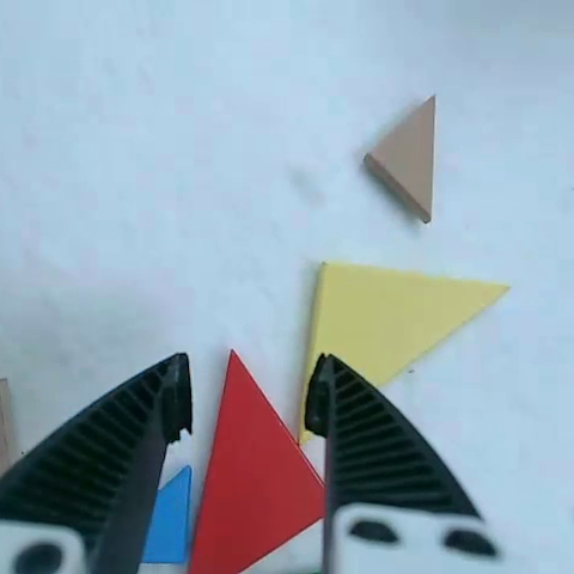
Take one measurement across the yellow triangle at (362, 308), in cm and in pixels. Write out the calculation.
Actual size ≈ 4.9 cm
Edge pixels: (329, 261), (407, 370)
Size in pixels = √((407 − 329)² + (370 − 261)²) = 134 px
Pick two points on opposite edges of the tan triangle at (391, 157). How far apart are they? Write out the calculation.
Actual size ≈ 2.5 cm
Edge pixels: (364, 157), (434, 159)
Size in pixels = √((434 − 364)² + (159 − 157)²) = 70 px
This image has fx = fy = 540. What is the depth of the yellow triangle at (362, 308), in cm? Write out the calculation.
Distance = focal length × actual size ÷ size in pixels = 540 × 4.9 ÷ 134 = 19.7 cm
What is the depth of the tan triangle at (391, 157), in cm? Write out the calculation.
Distance = focal length × actual size ÷ size in pixels = 540 × 2.5 ÷ 70 = 19.3 cm
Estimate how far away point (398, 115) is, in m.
0.205
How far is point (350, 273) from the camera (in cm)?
19.7
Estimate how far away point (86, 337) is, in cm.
21.0
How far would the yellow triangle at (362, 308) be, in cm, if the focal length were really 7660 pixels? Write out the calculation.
Distance = focal length × actual size ÷ size in pixels = 7660 × 4.9 ÷ 134 = 280.1 cm
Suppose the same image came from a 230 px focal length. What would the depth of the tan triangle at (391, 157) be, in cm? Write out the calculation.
Distance = focal length × actual size ÷ size in pixels = 230 × 2.5 ÷ 70 = 8.2 cm
